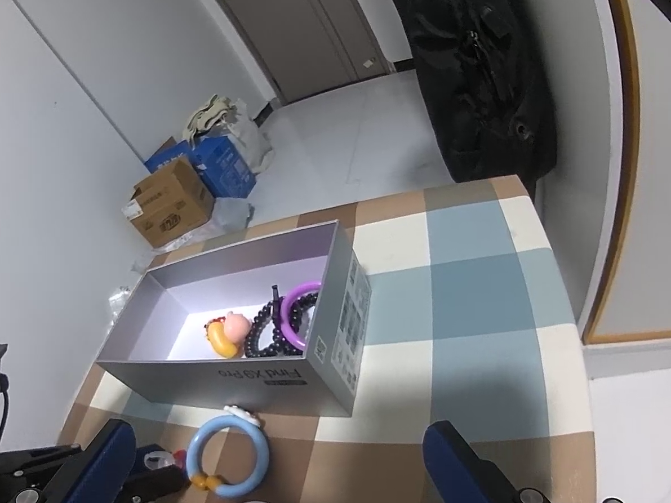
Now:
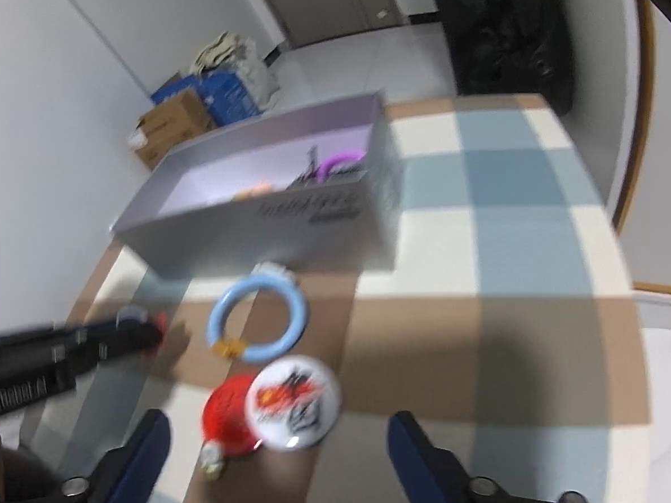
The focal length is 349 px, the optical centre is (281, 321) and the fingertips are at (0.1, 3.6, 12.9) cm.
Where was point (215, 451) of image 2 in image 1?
out of view
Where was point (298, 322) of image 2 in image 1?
[262, 465]
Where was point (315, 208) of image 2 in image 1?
[267, 376]
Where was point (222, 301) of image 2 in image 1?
[198, 435]
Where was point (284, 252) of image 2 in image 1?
[248, 398]
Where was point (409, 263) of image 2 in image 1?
[365, 408]
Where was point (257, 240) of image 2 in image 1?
[223, 387]
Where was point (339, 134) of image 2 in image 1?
[302, 262]
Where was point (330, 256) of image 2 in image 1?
[291, 403]
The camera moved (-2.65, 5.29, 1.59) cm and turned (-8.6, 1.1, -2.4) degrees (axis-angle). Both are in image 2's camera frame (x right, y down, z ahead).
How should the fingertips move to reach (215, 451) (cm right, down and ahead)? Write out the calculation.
Same point in image 1: out of view, so can't triangulate
Estimated depth ≈ 15.4 cm
Right of the camera ≈ -3.1 cm
Down from the camera ≈ 6.1 cm
From the fingertips = (right, down, depth) - fingertips = (-3.1, 6.1, 15.4) - (0.1, 3.6, 12.9) = (-3.2, 2.5, 2.5) cm
If I closed now, would that point be between the fingertips? no
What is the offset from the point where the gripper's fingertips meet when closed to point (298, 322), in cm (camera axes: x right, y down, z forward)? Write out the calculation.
Same point in image 1: (262, 465)
Lens distortion: too large to triangulate
Estimated depth ≈ 17.9 cm
Right of the camera = (x - centre x) × depth / focal length = (298 - 281) × 17.9 / 349 = 0.9 cm
Down from the camera = (y - centre y) × depth / focal length = (322 - 321) × 17.9 / 349 = 0.1 cm
From the fingertips = (right, down, depth) - fingertips = (0.9, 0.1, 17.9) - (0.1, 3.6, 12.9) = (0.8, -3.5, 5.0) cm
If I closed now, would that point be between the fingertips? no
